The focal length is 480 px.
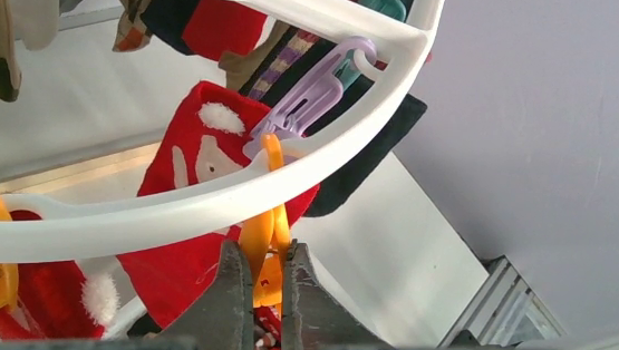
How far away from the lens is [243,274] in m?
0.11

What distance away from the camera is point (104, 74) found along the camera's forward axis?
672 millimetres

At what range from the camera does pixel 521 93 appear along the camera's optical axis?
791 mm

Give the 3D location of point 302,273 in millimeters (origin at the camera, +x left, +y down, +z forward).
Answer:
(2, 23, 113)

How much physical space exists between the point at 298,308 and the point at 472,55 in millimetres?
798

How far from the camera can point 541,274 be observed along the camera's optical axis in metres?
0.91

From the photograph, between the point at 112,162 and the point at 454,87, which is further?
the point at 454,87

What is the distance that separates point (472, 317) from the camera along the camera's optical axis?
2.658 feet

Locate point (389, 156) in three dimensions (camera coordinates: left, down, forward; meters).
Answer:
(-0.149, -0.034, 0.921)

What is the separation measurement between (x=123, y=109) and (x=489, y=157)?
618mm

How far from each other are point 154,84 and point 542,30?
1.902ft

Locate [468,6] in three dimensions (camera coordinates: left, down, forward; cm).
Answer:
(-24.8, -26.4, 77.9)

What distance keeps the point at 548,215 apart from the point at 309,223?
1.403 feet

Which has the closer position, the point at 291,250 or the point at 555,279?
the point at 291,250

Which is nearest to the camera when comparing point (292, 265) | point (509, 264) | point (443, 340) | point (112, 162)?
point (292, 265)

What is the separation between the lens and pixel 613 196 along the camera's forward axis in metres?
0.77

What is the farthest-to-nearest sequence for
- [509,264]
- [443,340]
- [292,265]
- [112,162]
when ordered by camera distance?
[509,264] > [443,340] > [112,162] > [292,265]

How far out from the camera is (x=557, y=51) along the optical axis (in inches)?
28.87

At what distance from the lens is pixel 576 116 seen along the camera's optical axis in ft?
2.48

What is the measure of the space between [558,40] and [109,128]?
2.132 feet

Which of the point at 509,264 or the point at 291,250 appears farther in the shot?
the point at 509,264

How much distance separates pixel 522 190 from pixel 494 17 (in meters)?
0.30

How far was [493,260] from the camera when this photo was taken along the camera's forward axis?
937mm
